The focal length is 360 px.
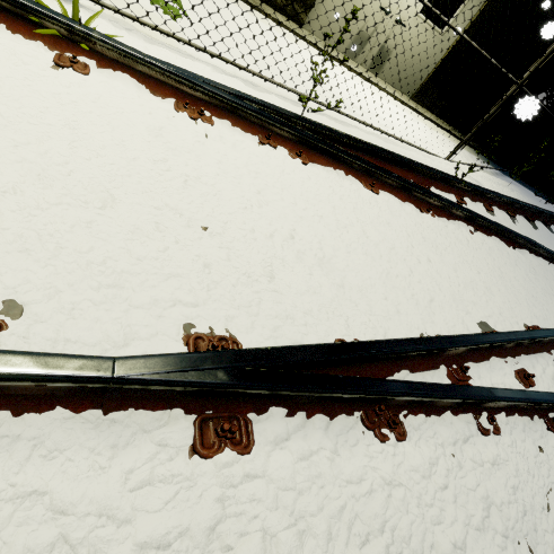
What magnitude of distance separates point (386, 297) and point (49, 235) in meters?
1.78

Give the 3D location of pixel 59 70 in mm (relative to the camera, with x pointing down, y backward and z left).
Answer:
(-1153, -2060, 1204)

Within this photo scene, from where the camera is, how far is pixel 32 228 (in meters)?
1.40

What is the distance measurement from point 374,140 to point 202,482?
416 cm

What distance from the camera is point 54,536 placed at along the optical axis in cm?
92

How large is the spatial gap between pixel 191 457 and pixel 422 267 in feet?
7.28

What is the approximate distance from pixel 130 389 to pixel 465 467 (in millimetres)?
1565

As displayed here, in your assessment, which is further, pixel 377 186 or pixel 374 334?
pixel 377 186

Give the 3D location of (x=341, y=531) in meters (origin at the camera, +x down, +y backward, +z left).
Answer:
(0.87, -1.26, -0.23)

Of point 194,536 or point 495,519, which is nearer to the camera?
point 194,536

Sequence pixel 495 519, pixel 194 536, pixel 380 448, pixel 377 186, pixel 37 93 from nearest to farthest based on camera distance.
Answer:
pixel 194 536 → pixel 380 448 → pixel 495 519 → pixel 37 93 → pixel 377 186

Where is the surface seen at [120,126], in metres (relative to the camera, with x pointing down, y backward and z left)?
(-0.84, -2.04, 0.86)

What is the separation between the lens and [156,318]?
1.41 meters

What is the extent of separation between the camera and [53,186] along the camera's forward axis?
1.58m

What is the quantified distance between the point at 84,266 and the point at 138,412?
593mm

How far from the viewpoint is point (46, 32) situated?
2.04m

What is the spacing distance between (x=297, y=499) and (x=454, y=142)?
340 inches

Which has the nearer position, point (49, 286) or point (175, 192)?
point (49, 286)

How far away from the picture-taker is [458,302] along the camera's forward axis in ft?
8.95

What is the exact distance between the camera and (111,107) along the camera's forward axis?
207cm

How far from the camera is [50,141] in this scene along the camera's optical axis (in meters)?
1.72

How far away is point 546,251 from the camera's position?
4.47 meters

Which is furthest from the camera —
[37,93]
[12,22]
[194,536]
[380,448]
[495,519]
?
[12,22]
